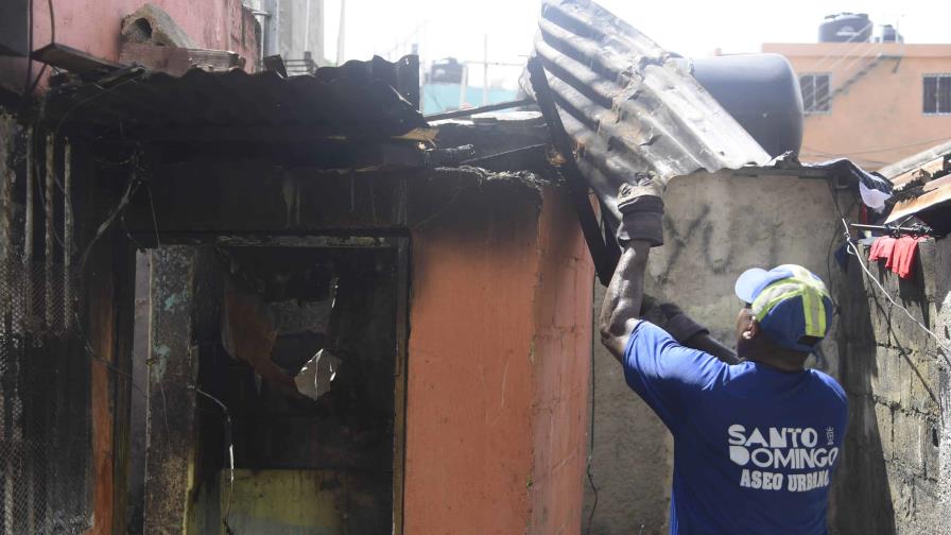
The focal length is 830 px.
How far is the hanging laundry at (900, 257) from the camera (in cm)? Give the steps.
Endpoints: (869, 259), (925, 237)
True size ≈ 37.3 cm
Apparent size = √((925 - 869)² + (259 - 237)²) = 60 px
Depth = focal length × true size / apparent size = 830 × 37.3 / 60 = 516.0 cm
